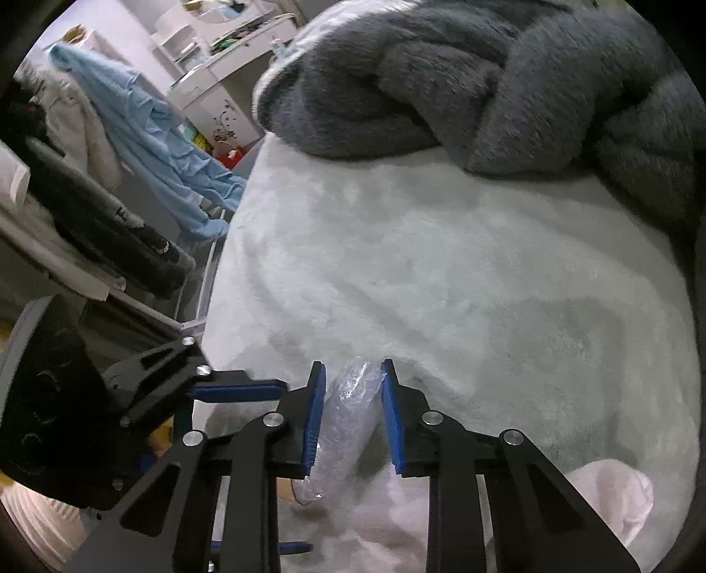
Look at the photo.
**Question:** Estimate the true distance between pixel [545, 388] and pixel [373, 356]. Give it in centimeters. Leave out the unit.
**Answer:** 9.6

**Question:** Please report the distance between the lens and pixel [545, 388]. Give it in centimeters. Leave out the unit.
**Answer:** 10.6

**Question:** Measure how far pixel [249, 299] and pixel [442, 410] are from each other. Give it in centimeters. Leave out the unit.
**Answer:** 16.8

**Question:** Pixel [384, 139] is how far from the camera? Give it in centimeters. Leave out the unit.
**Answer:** 20.9

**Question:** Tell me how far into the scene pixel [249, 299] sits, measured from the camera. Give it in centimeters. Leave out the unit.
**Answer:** 21.3

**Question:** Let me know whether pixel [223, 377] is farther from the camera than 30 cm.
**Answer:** No.

